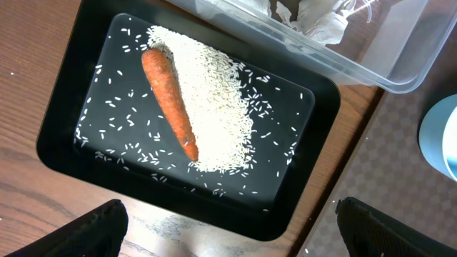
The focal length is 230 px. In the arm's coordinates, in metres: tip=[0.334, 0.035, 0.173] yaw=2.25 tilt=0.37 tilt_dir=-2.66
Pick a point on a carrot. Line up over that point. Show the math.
Carrot: pixel (156, 63)
Going straight down, the gripper lands at: (217, 143)
Offset right in the image ≈ -0.063 m
Offset up in the image ≈ 0.086 m
Image right, in the arm's axes = (cos(yaw), sin(yaw)) = (cos(2.25), sin(2.25)) = (-0.628, 0.778)
Image up, in the arm's axes = (-sin(yaw), cos(yaw)) = (-0.778, -0.628)
Move = offset right × image right + offset up × image up = -0.063 × (-0.628, 0.778) + 0.086 × (-0.778, -0.628) = (-0.027, -0.103) m
New position = tip + move = (0.334, 0.035) + (-0.027, -0.103) = (0.307, -0.068) m
Distance to move = √((-0.027)² + (-0.103)²) = 0.106 m
Lined up before the move (within 0.02 m)? 0.106 ≥ 0.02, so no
